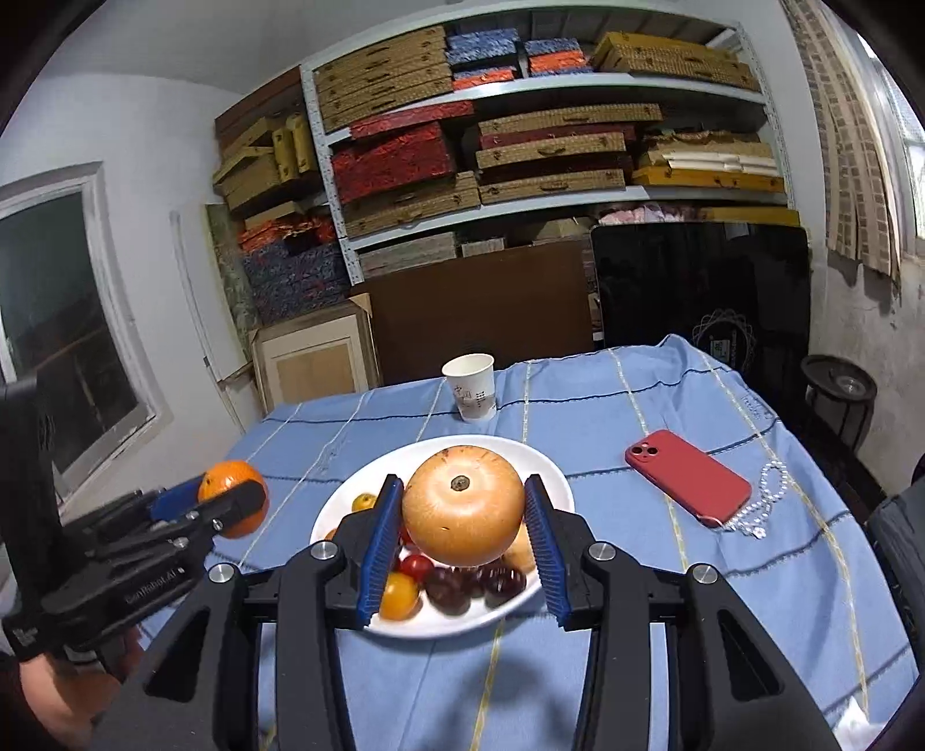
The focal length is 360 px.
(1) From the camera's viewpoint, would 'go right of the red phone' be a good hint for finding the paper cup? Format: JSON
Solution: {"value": "no"}
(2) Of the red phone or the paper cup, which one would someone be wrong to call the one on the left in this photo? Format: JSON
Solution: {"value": "the red phone"}
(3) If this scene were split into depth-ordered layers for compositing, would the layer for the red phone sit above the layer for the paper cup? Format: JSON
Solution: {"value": "yes"}
